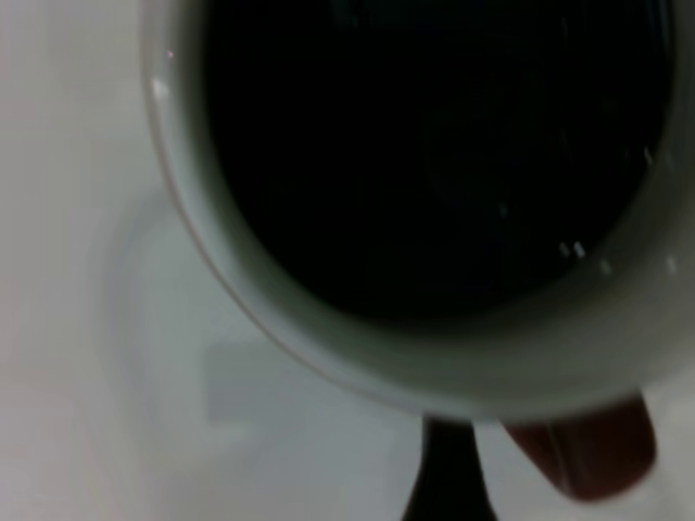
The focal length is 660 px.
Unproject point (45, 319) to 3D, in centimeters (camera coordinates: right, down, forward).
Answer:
(-7.8, 1.4, 17.6)

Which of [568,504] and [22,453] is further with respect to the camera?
[568,504]

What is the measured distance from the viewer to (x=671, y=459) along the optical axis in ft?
0.709

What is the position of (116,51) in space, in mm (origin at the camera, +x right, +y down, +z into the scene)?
(-54, -52, 161)

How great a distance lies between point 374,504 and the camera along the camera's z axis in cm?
20.5

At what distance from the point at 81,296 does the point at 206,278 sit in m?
0.033

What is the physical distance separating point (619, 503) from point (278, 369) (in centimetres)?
12.3

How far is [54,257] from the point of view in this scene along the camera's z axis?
0.172 metres

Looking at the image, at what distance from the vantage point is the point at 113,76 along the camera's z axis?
0.163 m

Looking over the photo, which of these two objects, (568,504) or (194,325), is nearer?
(194,325)

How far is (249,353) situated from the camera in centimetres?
18.7

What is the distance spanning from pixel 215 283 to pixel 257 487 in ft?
0.213

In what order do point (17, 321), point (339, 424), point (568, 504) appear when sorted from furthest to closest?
1. point (568, 504)
2. point (339, 424)
3. point (17, 321)

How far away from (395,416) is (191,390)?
61 millimetres

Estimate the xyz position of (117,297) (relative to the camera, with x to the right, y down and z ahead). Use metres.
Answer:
(-0.060, 0.009, 0.177)

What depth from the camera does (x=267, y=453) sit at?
196 mm

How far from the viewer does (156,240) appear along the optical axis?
0.175 meters

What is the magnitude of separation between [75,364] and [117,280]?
2.7 centimetres

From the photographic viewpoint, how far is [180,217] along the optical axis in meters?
0.175

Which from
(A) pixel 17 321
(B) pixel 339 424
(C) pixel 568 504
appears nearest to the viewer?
(A) pixel 17 321

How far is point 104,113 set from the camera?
0.539 feet

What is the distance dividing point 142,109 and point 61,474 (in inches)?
4.15

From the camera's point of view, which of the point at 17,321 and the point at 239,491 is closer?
the point at 17,321
